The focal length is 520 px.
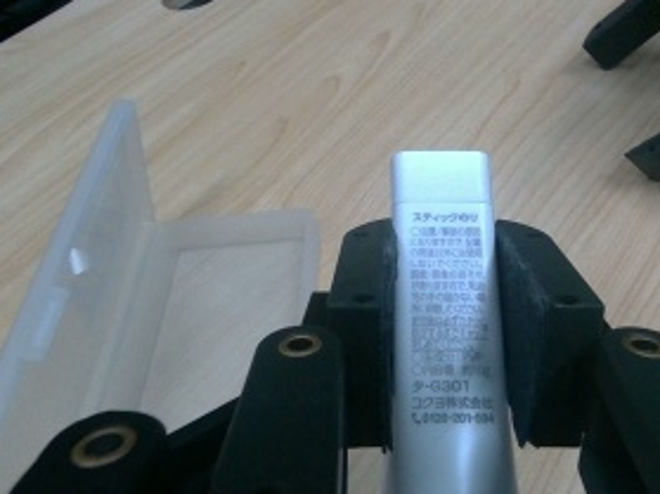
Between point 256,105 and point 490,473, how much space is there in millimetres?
261

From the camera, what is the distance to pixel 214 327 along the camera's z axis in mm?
224

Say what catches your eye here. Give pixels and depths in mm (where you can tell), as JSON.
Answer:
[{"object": "table", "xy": [367, 81], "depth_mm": 295}, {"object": "clear box", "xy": [237, 273]}, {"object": "silver tube", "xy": [443, 308], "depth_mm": 90}]

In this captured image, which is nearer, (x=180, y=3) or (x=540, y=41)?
(x=540, y=41)

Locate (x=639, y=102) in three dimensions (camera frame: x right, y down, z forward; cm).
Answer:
(15.7, -7.3, 24.2)

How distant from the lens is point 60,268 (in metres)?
0.143

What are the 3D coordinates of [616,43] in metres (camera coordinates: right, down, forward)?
(0.147, -0.105, 0.247)

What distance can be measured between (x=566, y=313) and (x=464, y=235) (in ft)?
0.096

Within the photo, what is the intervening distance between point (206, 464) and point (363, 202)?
0.186 metres

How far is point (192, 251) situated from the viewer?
0.820ft

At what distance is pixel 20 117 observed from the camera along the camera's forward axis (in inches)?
13.52

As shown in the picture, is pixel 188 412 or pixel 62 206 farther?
pixel 62 206

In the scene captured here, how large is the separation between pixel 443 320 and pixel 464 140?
18.3cm

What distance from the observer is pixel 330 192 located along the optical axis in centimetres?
25.3

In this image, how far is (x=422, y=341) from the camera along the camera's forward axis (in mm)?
89

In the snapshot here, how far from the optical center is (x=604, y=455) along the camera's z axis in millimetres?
66

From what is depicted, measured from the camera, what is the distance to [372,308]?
7.5cm

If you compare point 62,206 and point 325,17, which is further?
point 325,17
